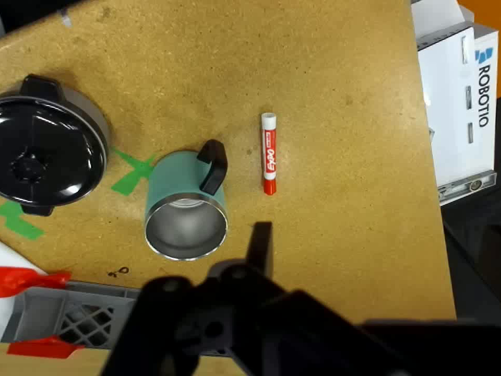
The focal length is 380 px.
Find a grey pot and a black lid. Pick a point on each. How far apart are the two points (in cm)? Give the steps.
Grey pot: at (97, 116), depth ≈ 42.4 cm
Black lid: at (40, 140), depth ≈ 37.0 cm
Gap in the image plane ≈ 4.2 cm
Depth gap = 42.4 − 37.0 = 5.4 cm
Total distance = √(gap in the image plane² + depth gap²) = √(4.2² + 5.4²) = 6.8 cm
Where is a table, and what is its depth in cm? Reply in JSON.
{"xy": [349, 131], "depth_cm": 54.2}
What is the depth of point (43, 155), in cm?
37.7
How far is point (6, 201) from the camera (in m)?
0.474
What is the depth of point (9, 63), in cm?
39.2
